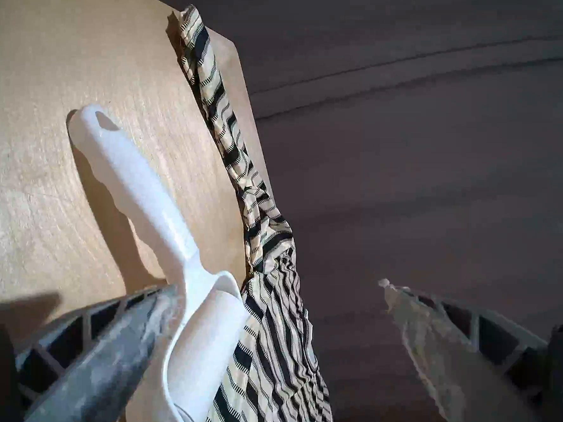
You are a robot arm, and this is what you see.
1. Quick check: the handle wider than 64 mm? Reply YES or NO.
NO
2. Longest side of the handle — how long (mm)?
Best guess, 101 mm.
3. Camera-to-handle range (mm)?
Looks like 157 mm.
